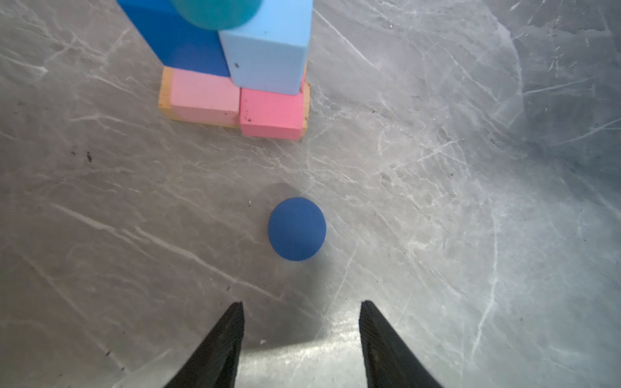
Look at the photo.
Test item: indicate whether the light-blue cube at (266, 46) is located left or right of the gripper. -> left
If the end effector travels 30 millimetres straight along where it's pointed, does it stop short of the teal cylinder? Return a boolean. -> False
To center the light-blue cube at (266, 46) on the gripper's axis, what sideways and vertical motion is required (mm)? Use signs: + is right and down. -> (-11, -95)
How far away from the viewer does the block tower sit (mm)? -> 91
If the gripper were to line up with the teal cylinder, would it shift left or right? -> left
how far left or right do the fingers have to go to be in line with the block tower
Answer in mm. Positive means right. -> -27
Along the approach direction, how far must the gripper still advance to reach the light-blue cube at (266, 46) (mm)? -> 23
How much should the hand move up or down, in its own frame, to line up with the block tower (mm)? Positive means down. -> -86
